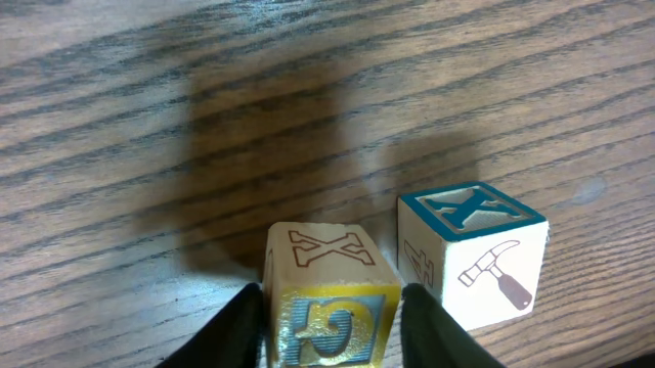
Prompt: How far is the block at (472, 234) from me, looking through this camera, in inches? Roughly is fine. Answer in a sentence.
Response: The picture puts the block at (472, 234) at a depth of 3 inches.

Prompt: For the block at (472, 234), give the up-or-down offset from the gripper's boresight in the wrist image. (Unit: inches) Roughly is fine. Answer in a sentence.
Response: The up/down offset of the block at (472, 234) from the tool axis, in the gripper frame, is 1 inch up.

Prompt: Determine if the block at (472, 234) is positioned left of the end effector. Reply YES or NO.
Response: NO

